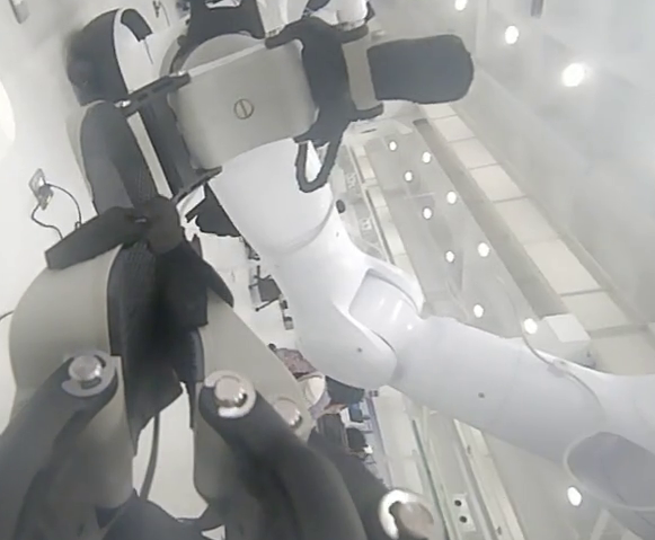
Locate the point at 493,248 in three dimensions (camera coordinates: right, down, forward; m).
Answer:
(1.719, -0.252, 6.614)

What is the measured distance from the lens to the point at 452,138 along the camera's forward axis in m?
6.89

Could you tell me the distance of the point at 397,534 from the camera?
0.08 metres

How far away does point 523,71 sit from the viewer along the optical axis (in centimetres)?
626.5

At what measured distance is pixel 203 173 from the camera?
0.704 ft

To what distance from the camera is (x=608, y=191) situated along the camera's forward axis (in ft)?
18.78

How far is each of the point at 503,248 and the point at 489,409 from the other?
6203mm

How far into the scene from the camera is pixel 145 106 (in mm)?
189

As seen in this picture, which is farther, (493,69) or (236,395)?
(493,69)

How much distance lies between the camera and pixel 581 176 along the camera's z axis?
594.8 cm

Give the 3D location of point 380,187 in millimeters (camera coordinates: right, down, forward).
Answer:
(555, -1059, 6937)

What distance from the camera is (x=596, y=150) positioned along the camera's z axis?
18.851 feet

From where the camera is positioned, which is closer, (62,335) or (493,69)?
(62,335)

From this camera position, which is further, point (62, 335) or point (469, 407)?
point (469, 407)

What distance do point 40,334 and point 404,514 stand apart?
0.256 feet

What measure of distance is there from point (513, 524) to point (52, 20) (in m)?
6.11

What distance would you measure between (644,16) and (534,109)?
1338 mm
